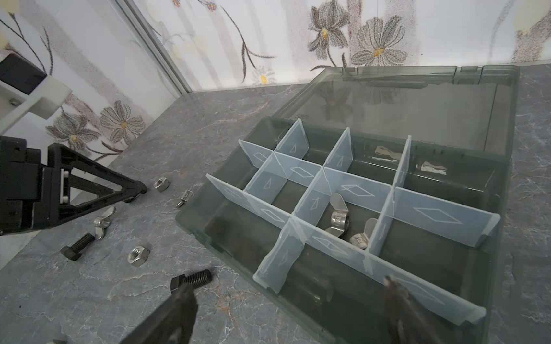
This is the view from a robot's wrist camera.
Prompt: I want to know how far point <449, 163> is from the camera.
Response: I'd say 21.2cm.

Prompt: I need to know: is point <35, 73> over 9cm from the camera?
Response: Yes

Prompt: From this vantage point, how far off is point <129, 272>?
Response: 32.4cm or so.

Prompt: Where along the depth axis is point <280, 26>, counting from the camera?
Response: Looks like 46.9cm.

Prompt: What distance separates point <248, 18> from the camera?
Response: 49.0cm, roughly.

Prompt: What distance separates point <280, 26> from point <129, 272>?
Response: Roughly 49.9cm.

